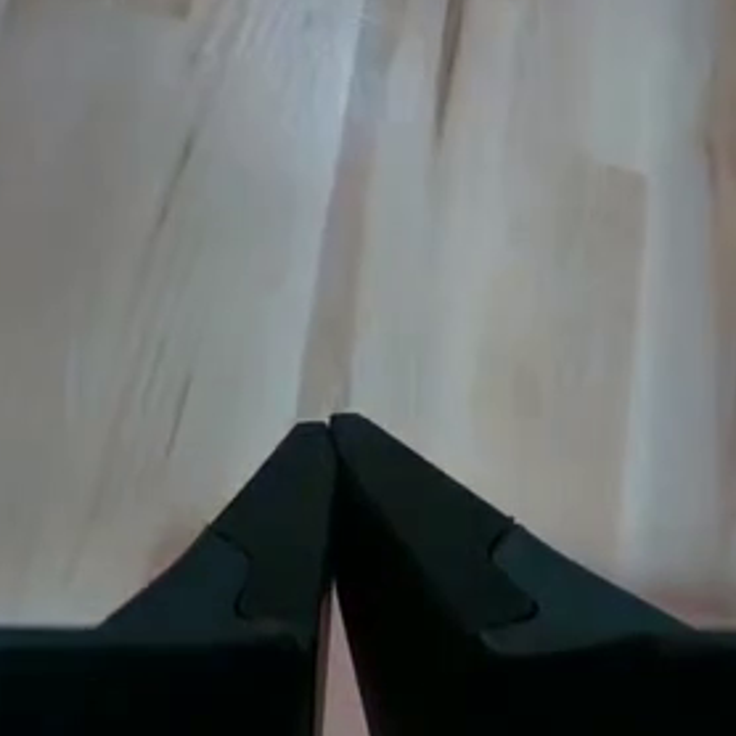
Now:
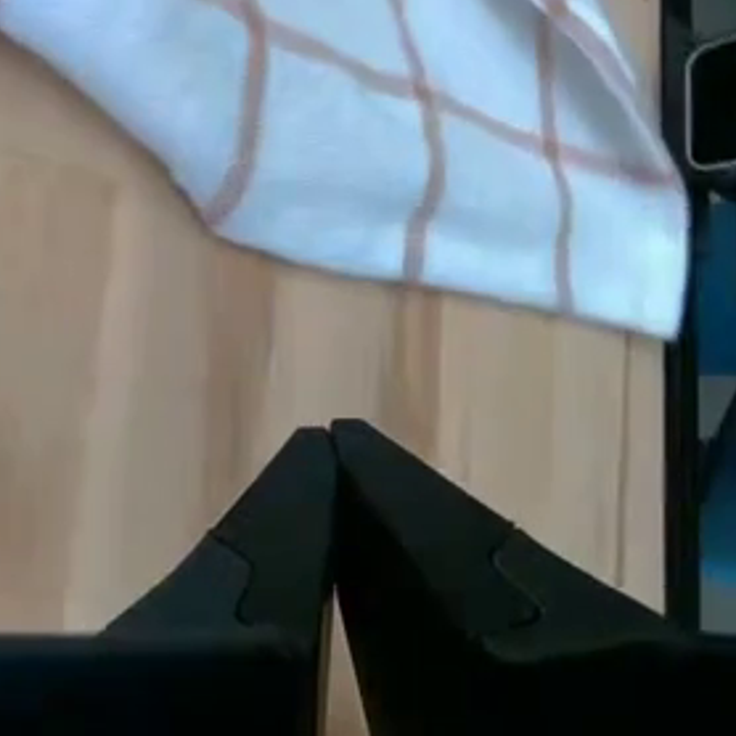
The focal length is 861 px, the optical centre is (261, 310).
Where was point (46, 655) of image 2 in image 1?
on the gripper
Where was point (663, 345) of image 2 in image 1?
out of view
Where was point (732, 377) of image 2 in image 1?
out of view
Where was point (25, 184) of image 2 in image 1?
[585, 177]
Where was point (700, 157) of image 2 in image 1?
out of view
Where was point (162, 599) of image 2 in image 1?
on the gripper
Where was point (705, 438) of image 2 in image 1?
out of view
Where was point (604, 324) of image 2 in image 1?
out of view
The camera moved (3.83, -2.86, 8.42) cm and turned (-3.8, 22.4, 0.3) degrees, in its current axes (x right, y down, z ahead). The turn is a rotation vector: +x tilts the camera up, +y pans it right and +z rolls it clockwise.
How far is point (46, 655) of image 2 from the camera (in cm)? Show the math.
In image 1: it moves with the camera, so can't triangulate
Depth by eye ~ 3.4 cm
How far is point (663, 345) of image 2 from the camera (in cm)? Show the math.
In image 1: out of view, so can't triangulate
Depth by eye ~ 27.4 cm
